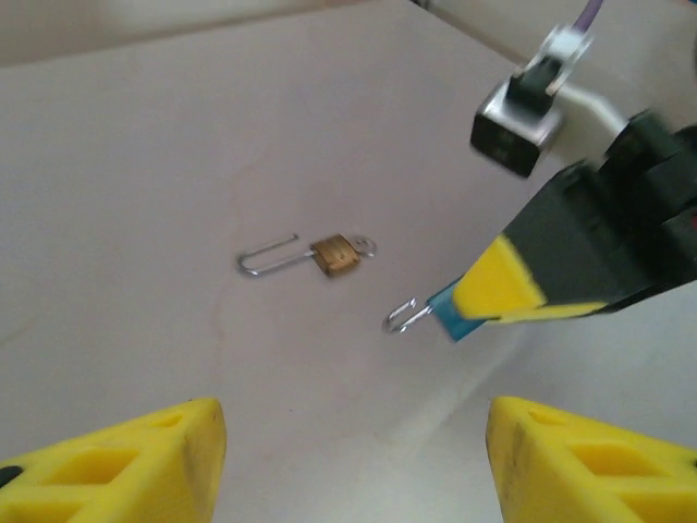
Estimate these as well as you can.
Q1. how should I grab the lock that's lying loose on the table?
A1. Close the fingers across the sides of its brass body, staying clear of the loose open shackle.

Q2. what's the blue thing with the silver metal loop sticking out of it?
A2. It looks like a blue padlock, held in the other gripper's yellow-tipped jaws.

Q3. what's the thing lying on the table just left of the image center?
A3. It's a small brass padlock with its shackle open.

Q4. Estimate the distance from the camera to pixel (672, 191). Give it in centimeters. No need to be exact.
A4. approx. 16 cm

